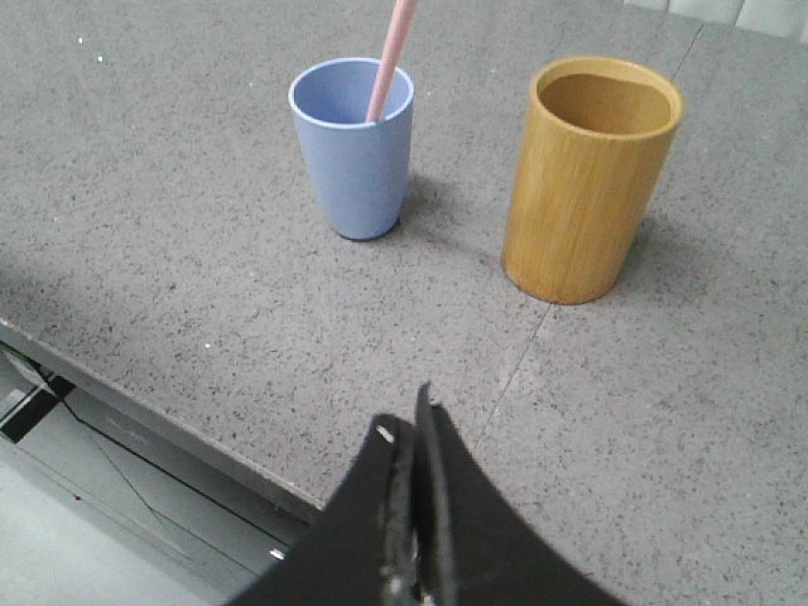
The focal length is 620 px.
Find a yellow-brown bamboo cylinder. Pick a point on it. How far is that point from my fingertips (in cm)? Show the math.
Where the fingertips would meet: pixel (416, 459), depth ≈ 11.7 cm
Yellow-brown bamboo cylinder: pixel (604, 114), depth ≈ 37.8 cm
Forward = object depth - fingertip depth = 37.8 - 11.7 = 26.1 cm
Right of the fingertips ≈ 12.0 cm
Down from the fingertips ≈ -13.7 cm
Total distance = sqrt(forward^2 + right^2 + down^2) = sqrt(26.1^2 + 12.0^2 + (-13.7)^2) = 31.8 cm
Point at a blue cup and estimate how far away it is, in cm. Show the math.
Location: (357, 158)
Opposite edges: (351, 58), (351, 237)
Span in the image = 237 - 58 = 179 px
True span ≈ 12.0 cm
Distance from the camera = focal length * true span / span in the image = 620 * 12.0 / 179 = 41.6 cm
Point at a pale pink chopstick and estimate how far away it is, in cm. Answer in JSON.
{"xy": [388, 57], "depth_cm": 31.2}
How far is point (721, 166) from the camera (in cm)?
50.4
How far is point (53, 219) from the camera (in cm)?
47.3
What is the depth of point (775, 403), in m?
0.360
